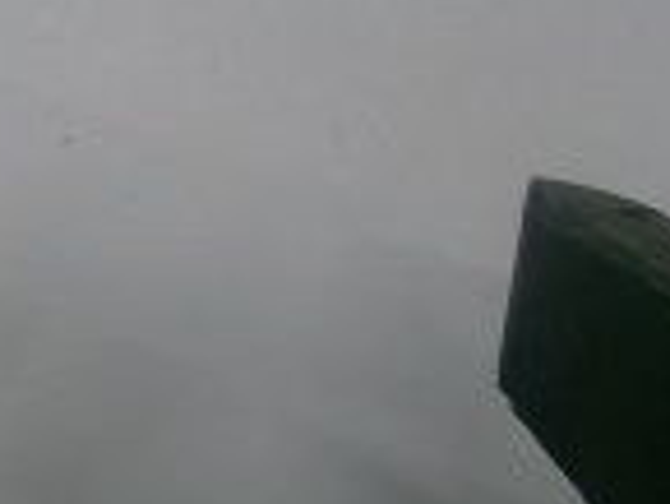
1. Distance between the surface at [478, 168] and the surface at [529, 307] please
2in
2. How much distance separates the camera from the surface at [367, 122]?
6in
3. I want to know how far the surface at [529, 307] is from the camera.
4in
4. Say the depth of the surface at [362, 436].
5in
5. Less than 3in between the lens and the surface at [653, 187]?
No
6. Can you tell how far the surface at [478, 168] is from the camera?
6in
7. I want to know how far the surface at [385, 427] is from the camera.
5in
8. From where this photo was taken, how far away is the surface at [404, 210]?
6in
